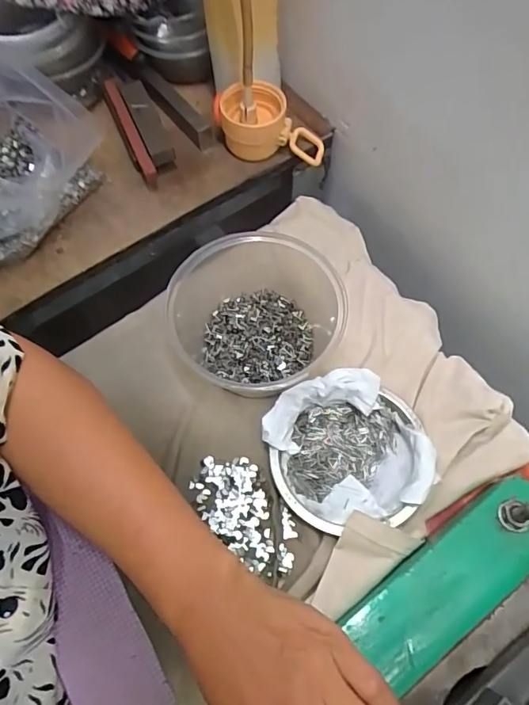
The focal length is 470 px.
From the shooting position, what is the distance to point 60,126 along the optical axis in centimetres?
43.9

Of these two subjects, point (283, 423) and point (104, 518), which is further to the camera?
point (283, 423)

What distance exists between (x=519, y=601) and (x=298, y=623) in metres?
0.15

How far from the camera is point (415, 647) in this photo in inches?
11.40

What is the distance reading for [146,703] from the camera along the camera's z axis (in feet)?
1.06

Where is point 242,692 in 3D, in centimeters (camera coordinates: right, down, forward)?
(-1.1, 16.5, 22.6)

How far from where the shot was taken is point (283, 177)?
51.8 cm

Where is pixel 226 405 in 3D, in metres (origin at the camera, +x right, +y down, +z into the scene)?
(-0.034, 0.047, 0.414)

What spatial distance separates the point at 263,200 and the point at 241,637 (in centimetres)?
45.7

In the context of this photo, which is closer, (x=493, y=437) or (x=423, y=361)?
(x=493, y=437)

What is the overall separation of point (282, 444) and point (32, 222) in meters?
0.31

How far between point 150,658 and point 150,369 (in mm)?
224

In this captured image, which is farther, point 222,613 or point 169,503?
point 169,503

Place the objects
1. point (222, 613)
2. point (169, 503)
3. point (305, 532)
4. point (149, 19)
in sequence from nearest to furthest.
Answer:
point (222, 613) → point (169, 503) → point (305, 532) → point (149, 19)

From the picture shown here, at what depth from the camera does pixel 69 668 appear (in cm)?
33.1

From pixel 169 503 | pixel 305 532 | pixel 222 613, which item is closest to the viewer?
pixel 222 613

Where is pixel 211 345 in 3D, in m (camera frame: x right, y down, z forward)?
(-0.049, -0.006, 0.431)

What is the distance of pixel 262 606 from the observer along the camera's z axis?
0.851 feet

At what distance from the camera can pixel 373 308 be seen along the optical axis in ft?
1.49

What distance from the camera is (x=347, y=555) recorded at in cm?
33.7

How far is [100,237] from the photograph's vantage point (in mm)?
454

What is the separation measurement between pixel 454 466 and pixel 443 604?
4.23 inches

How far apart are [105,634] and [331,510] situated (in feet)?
0.62
